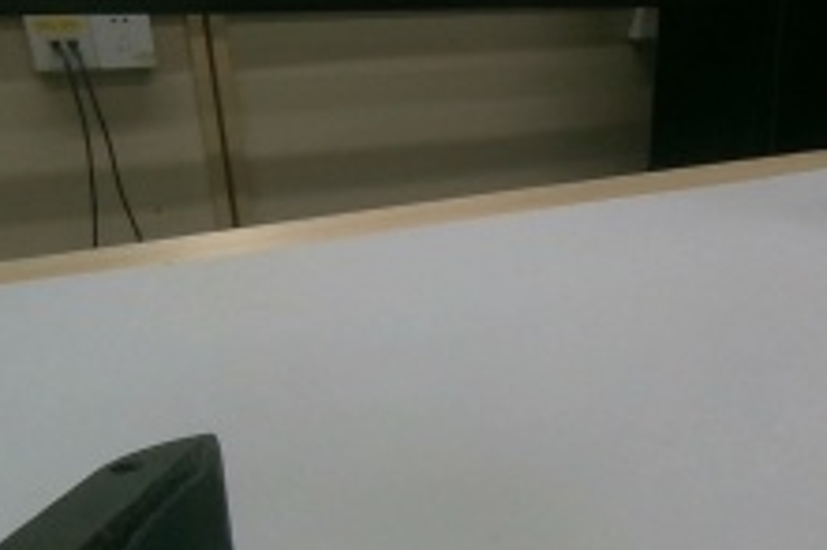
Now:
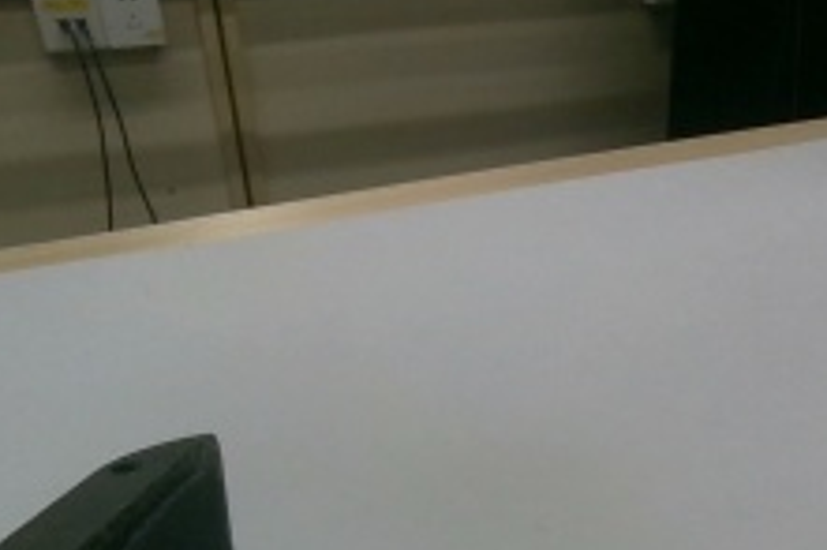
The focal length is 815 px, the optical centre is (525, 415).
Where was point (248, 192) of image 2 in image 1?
[234, 213]
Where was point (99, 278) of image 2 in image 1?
[86, 293]
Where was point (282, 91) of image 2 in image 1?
[270, 115]
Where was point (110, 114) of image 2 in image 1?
[98, 133]
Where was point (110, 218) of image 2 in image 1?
[95, 236]
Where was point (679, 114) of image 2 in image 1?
[660, 146]
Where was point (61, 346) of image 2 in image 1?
[48, 357]
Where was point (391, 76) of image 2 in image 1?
[378, 103]
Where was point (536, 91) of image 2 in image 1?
[521, 121]
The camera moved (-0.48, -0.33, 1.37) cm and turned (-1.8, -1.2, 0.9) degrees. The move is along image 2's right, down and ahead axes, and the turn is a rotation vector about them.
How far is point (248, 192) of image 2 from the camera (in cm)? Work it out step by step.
Match in image 1: (234, 213)
Lens distortion: small
Without the rotation = (234, 213) rotated by (1.8, 1.2, -0.9) degrees = (247, 192)
Shift in x = 247 − 248 = -1 px, too small to triangulate
Depth ≈ 147.3 cm
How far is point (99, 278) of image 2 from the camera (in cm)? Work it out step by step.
Match in image 1: (86, 293)
Lens distortion: small
Without the rotation = (86, 293) rotated by (1.8, 1.2, -0.9) degrees = (104, 275)
Shift in x = 104 − 99 = 5 px, too small to triangulate
Depth ≈ 35.4 cm
